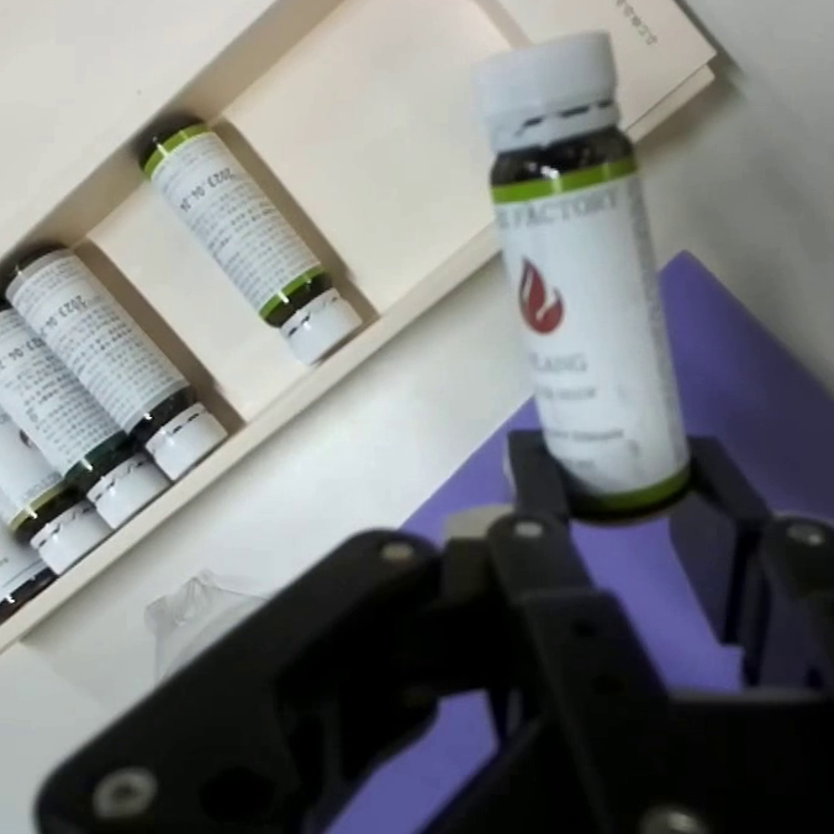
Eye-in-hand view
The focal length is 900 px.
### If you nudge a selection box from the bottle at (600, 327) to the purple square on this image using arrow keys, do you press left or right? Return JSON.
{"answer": "right"}

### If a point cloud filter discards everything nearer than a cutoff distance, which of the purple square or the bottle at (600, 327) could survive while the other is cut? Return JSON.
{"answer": "the purple square"}

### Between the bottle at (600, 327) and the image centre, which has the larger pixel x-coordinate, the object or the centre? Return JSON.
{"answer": "the object"}

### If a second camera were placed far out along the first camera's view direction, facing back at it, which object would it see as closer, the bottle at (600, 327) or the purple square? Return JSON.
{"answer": "the purple square"}

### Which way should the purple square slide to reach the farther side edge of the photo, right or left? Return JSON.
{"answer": "left"}

